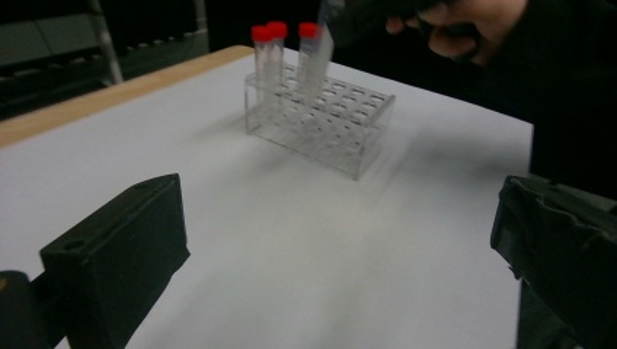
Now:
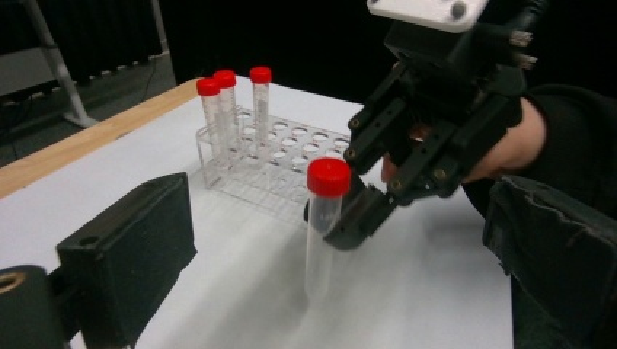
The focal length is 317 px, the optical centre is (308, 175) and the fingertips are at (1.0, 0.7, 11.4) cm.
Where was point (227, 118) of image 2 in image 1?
[274, 68]
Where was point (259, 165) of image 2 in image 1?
[301, 111]
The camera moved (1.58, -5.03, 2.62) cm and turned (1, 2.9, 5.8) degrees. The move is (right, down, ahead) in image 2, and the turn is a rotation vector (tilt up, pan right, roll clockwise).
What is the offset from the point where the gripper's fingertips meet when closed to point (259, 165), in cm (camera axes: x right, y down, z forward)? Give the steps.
In image 1: (301, 111)
Lens distortion: small
With the camera's turn undone = (301, 111) rotated by (-1, -2.9, -5.8) degrees = (279, 118)
Disparity in y = 118 - 165 = -47 px
Pixels from centre = 118 - 175 = -57 px
Depth = (focal length × move down - pixels from centre × move ahead) / disparity = (317 × (-5.03) - (-57) × 2.62) / (-47) = (-1594.51 - (-149.34)) / (-47) = -1445.17 / (-47) = 30.7 cm
Right of the camera = (x - centre x) × depth / focal length = (259 - 308) × 30.7 / 317 = -4.7 cm
Down from the camera = (y - centre y) × depth / focal length = (165 - 175) × 30.7 / 317 = -1.0 cm
From the fingertips = (right, down, depth) - fingertips = (-4.7, -1.0, 30.7) - (1.0, 0.7, 11.4) = (-5.7, -1.7, 19.3) cm
If I closed now, would that point be between the fingertips? no
